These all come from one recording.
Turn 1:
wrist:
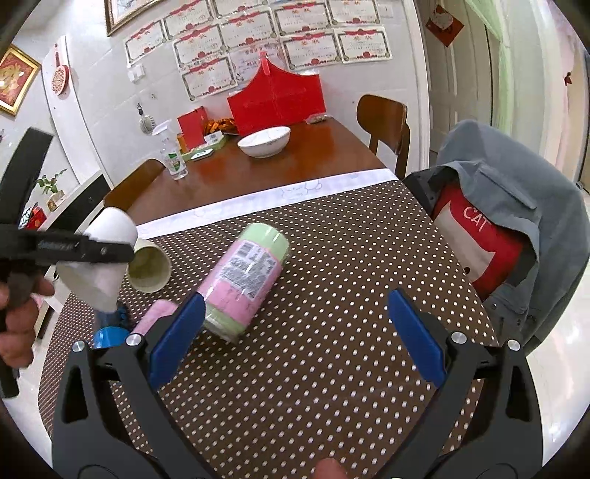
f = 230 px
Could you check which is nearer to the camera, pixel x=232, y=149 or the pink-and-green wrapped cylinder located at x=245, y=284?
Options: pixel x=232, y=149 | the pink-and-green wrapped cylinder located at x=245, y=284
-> the pink-and-green wrapped cylinder located at x=245, y=284
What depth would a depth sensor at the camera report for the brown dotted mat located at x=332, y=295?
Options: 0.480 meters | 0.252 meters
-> 0.252 meters
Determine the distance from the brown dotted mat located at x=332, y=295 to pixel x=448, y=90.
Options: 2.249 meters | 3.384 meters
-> 2.249 meters
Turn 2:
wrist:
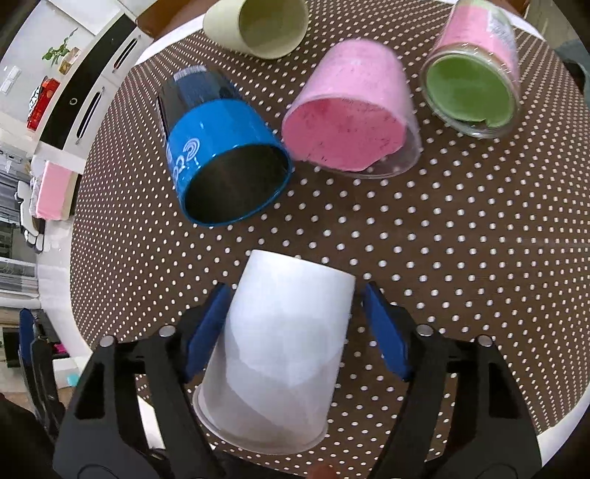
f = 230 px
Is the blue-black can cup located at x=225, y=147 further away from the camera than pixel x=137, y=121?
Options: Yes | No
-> No
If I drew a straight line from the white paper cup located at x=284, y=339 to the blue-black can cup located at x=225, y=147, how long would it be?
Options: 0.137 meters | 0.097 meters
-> 0.097 meters
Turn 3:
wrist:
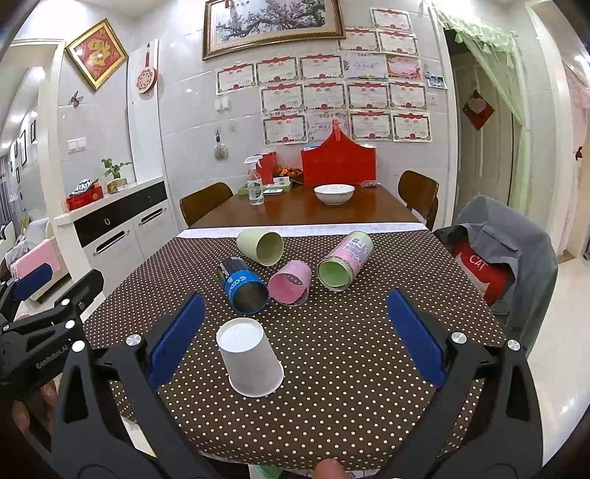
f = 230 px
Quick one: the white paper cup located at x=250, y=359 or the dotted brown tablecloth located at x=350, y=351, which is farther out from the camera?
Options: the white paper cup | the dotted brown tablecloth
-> the dotted brown tablecloth
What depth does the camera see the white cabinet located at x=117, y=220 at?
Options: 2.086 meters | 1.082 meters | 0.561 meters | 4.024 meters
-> 1.082 meters
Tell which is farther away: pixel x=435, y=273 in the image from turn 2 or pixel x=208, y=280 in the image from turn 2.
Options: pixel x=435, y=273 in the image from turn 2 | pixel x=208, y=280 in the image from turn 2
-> pixel x=208, y=280 in the image from turn 2
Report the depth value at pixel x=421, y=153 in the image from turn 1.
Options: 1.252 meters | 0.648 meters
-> 1.252 meters
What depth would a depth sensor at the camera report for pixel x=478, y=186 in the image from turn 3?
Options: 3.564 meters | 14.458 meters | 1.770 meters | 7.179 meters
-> 1.770 meters
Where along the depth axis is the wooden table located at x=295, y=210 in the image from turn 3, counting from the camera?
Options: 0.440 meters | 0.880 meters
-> 0.880 meters
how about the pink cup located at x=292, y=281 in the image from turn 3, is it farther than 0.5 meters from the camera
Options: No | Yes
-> No
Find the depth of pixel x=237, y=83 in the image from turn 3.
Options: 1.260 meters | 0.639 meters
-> 1.260 meters
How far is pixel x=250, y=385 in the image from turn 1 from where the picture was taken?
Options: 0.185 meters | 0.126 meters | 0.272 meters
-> 0.185 meters
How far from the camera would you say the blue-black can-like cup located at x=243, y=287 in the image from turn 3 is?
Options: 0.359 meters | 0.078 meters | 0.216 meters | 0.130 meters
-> 0.359 meters
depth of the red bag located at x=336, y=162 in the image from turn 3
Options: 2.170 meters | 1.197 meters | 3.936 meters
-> 1.197 meters
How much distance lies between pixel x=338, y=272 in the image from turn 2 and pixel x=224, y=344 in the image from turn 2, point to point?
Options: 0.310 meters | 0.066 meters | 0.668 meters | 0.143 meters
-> 0.066 meters
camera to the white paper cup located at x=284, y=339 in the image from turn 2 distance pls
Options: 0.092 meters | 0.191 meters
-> 0.092 meters
